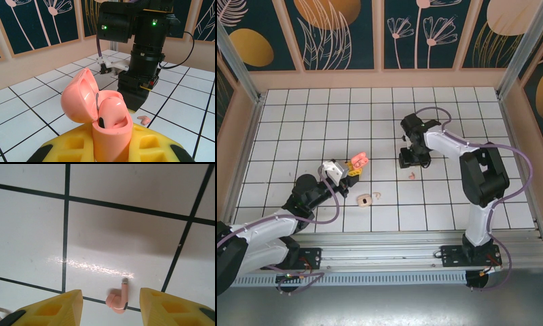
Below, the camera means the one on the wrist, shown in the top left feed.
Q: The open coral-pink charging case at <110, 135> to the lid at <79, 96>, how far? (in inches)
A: 0.9 inches
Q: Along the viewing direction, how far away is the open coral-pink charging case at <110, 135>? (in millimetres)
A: About 62 millimetres.
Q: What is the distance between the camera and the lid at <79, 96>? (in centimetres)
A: That's 5.7 centimetres.
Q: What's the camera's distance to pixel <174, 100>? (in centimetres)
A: Somewhere near 40.5 centimetres.
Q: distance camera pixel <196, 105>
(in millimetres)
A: The camera is 381 millimetres from pixel <196, 105>.
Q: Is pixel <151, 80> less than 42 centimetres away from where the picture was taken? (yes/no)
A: yes
